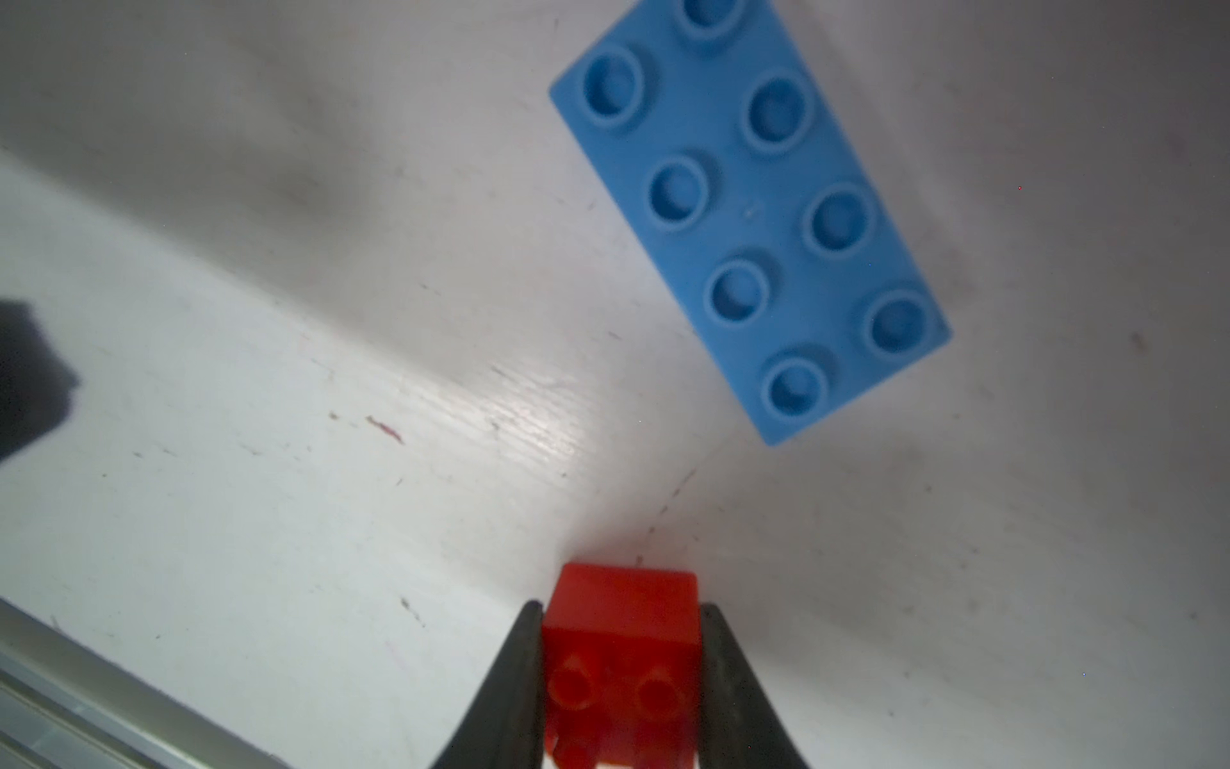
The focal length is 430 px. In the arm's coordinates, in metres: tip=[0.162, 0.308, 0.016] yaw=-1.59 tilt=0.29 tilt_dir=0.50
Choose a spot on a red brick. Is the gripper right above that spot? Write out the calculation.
Red brick: pixel (623, 665)
Where the gripper would land: (617, 629)
Gap right in the picture ≈ 0.003 m
Gap up in the picture ≈ 0.003 m
Picture right, in the arm's axes = (cos(yaw), sin(yaw)) = (cos(-1.59), sin(-1.59)) = (-0.019, -1.000)
Picture up, in the arm's axes = (-sin(yaw), cos(yaw)) = (1.000, -0.019)
Move = gap right * picture right + gap up * picture up = 0.003 * (-0.019, -1.000) + 0.003 * (1.000, -0.019) = (0.003, -0.003) m
New position = tip + move = (0.162, 0.308) + (0.003, -0.003) = (0.165, 0.305) m
Distance to move = sqrt(0.003^2 + (-0.003)^2) = 0.004 m
Lined up (within 0.02 m)? 0.004 < 0.02, so yes
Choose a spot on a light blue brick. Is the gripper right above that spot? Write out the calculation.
Light blue brick: pixel (751, 214)
Where the gripper would land: (617, 629)
Gap right in the picture ≈ 0.021 m
Gap up in the picture ≈ 0.079 m
Picture right, in the arm's axes = (cos(yaw), sin(yaw)) = (cos(-1.59), sin(-1.59)) = (-0.019, -1.000)
Picture up, in the arm's axes = (-sin(yaw), cos(yaw)) = (1.000, -0.019)
Move = gap right * picture right + gap up * picture up = 0.021 * (-0.019, -1.000) + 0.079 * (1.000, -0.019) = (0.079, -0.023) m
New position = tip + move = (0.162, 0.308) + (0.079, -0.023) = (0.241, 0.285) m
Distance to move = sqrt(0.079^2 + (-0.023)^2) = 0.082 m
Lined up (within 0.02 m)? 0.082 >= 0.02, so no
